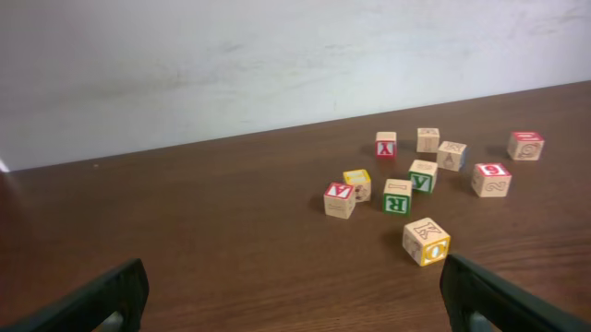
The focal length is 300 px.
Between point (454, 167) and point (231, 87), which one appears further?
point (231, 87)

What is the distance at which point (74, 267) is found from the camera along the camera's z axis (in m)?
0.350

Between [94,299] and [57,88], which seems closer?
[94,299]

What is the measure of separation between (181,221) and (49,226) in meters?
0.205

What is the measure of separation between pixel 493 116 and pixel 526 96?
0.443 feet

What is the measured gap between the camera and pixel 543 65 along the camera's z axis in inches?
24.41

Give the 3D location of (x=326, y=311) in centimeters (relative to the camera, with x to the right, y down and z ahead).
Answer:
(2.7, 12.8, 26.5)

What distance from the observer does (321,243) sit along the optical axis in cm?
33.6

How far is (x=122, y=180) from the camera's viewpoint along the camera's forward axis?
1.714 ft

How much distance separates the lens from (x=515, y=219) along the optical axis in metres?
0.331

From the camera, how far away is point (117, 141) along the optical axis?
24.34 inches

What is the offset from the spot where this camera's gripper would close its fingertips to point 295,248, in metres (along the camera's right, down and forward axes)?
(0.000, 0.057, 0.239)

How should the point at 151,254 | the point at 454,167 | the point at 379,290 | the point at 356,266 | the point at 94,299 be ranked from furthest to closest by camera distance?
the point at 454,167 → the point at 151,254 → the point at 356,266 → the point at 379,290 → the point at 94,299

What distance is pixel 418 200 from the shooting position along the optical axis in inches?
14.90

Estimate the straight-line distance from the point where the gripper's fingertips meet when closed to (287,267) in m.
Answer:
0.229

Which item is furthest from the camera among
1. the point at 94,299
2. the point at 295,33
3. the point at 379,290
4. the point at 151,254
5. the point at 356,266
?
the point at 295,33

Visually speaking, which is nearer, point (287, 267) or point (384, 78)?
point (287, 267)

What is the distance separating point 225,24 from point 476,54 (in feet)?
1.617

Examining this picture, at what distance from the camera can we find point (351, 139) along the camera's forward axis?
548mm

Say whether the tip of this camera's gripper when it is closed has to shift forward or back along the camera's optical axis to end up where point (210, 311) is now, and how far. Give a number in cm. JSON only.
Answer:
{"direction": "forward", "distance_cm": 18.4}

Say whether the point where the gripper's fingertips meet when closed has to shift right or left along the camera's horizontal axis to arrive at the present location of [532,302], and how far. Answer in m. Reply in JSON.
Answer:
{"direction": "right", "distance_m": 0.054}

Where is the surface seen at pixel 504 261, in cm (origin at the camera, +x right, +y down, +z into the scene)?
(20.1, 9.1, 28.6)

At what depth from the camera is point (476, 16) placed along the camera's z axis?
22.04 inches

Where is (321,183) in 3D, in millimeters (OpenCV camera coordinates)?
(38, 23, 440)

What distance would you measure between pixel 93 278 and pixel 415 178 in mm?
399

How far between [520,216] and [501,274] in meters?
0.097

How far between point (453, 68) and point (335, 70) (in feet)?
0.804
